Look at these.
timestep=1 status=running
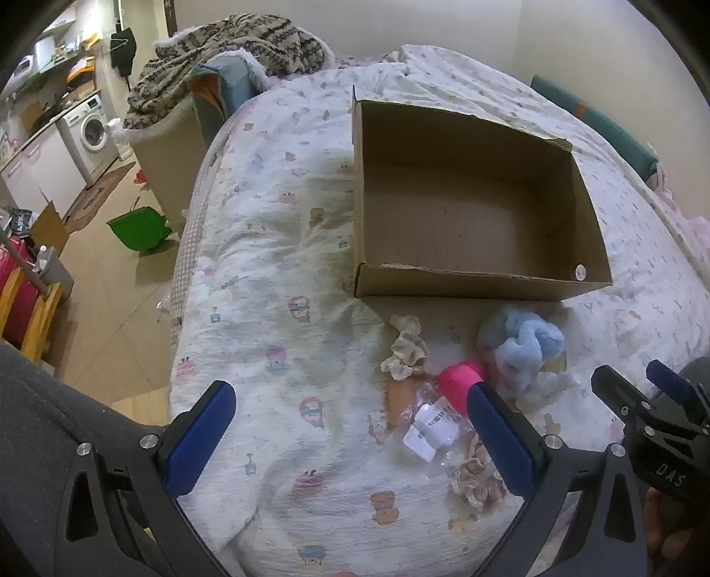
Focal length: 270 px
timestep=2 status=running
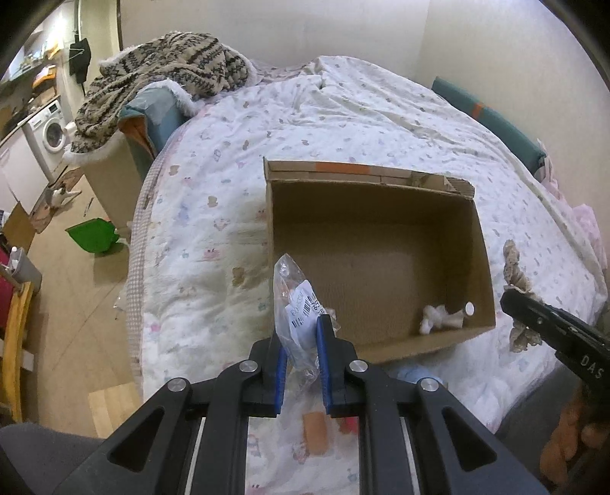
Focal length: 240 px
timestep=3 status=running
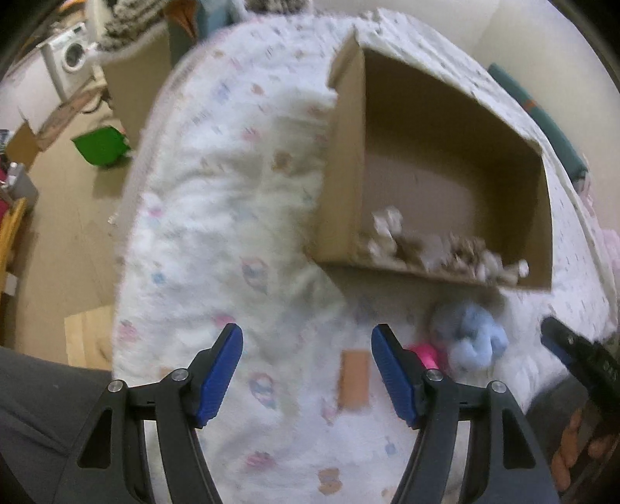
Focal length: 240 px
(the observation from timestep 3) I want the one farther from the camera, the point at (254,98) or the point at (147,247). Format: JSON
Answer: {"value": "point at (254,98)"}
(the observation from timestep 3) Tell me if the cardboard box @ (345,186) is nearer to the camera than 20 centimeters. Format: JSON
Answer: {"value": true}
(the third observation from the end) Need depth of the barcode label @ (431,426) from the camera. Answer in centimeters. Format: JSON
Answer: {"value_cm": 19.0}
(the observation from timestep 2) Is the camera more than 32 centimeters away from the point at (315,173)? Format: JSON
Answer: {"value": true}
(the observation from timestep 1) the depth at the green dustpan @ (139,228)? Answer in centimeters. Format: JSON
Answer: {"value_cm": 81.5}
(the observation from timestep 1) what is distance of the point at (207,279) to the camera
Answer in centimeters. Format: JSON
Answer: {"value_cm": 28.0}
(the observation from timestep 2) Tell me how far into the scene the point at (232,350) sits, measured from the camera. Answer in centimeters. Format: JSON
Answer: {"value_cm": 25.8}
